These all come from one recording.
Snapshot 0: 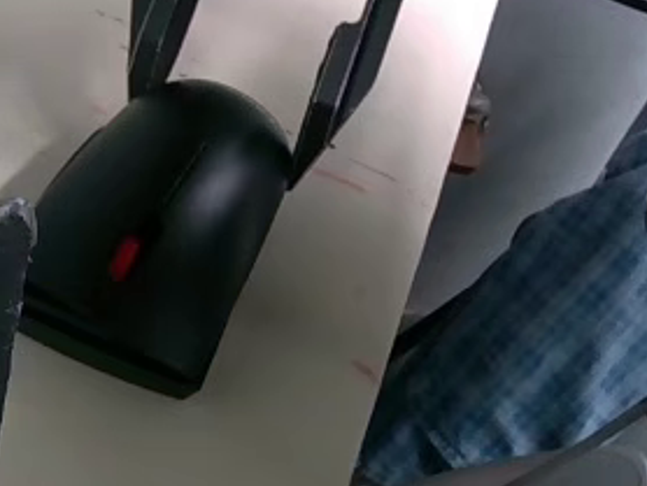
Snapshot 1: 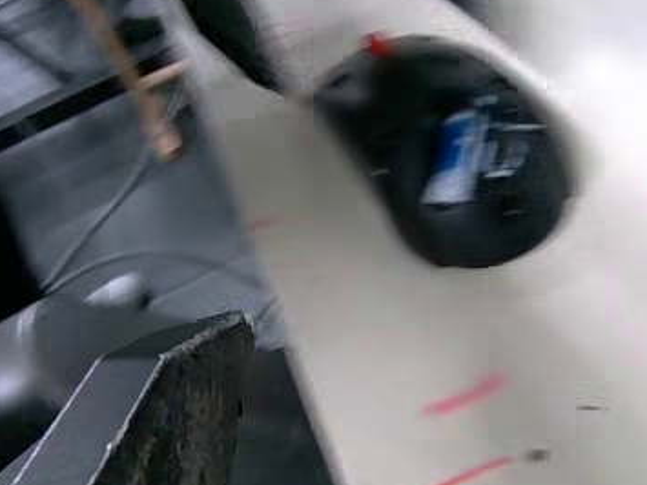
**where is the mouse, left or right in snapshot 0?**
left

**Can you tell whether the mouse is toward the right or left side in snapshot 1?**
right

